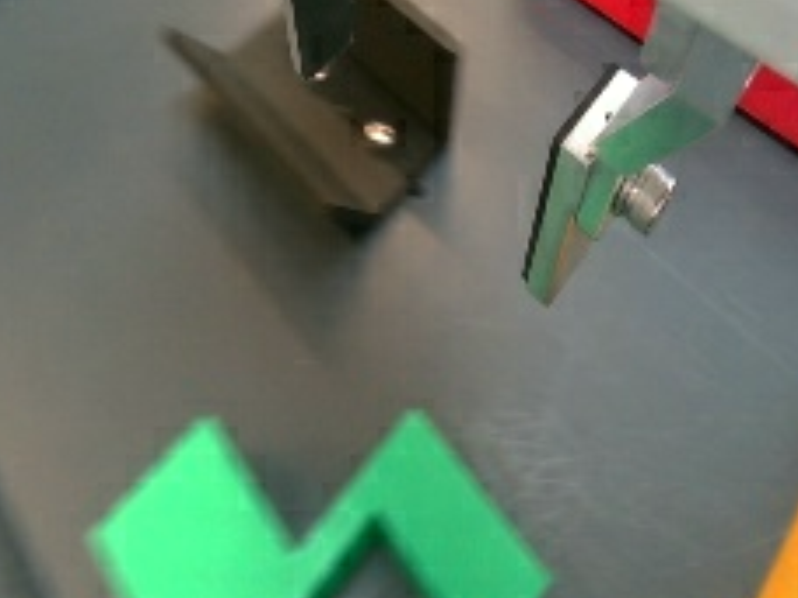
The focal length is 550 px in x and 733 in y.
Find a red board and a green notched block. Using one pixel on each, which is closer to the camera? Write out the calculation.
Red board: pixel (792, 113), depth ≈ 27.7 cm
Green notched block: pixel (208, 582), depth ≈ 17.2 cm
Compare the depths: 17.2 < 27.7
Closer: green notched block
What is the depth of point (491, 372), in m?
0.234
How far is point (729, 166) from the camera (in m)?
0.282
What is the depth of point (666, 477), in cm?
21.6
